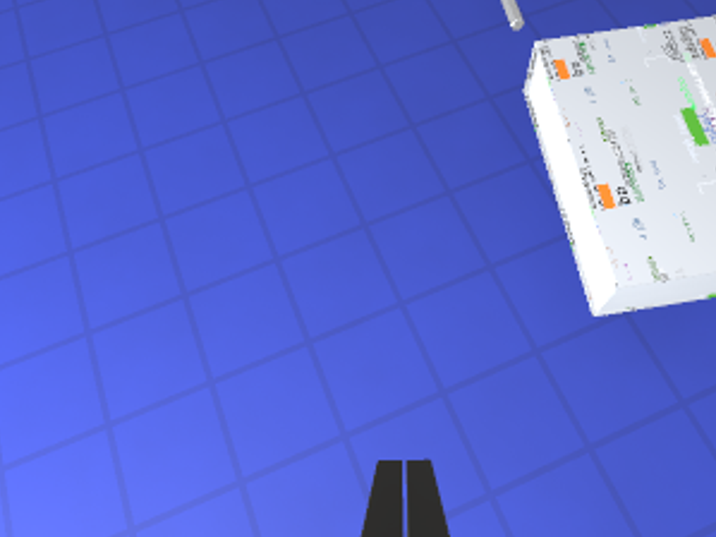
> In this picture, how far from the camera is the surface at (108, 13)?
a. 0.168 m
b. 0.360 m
b
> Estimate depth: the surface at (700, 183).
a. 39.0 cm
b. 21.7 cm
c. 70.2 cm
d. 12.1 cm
b
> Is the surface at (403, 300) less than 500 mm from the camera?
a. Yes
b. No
a
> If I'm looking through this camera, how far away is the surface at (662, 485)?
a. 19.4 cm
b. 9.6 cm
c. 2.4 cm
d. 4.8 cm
a
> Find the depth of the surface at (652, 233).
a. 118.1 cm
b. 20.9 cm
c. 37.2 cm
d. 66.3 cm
b
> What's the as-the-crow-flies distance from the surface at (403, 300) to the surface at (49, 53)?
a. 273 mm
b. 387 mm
a
